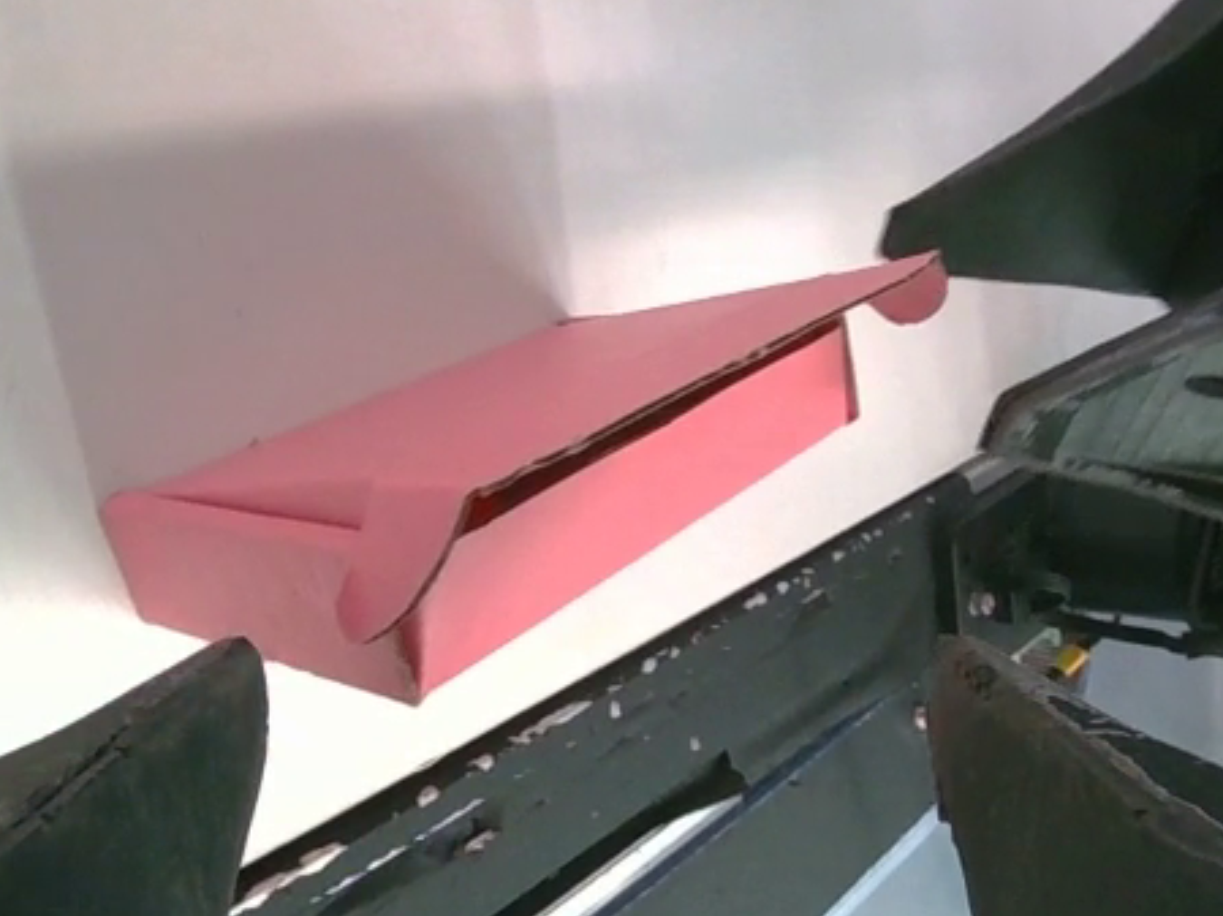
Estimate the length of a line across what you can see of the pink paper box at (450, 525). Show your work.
Real size: about 13.9 cm
Edge pixels: (180, 630), (849, 371)
Size in pixels = sqrt((849 - 180)^2 + (630 - 371)^2) = 717 px
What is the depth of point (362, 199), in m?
0.247
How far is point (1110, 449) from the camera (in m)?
0.215
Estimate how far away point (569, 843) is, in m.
0.305
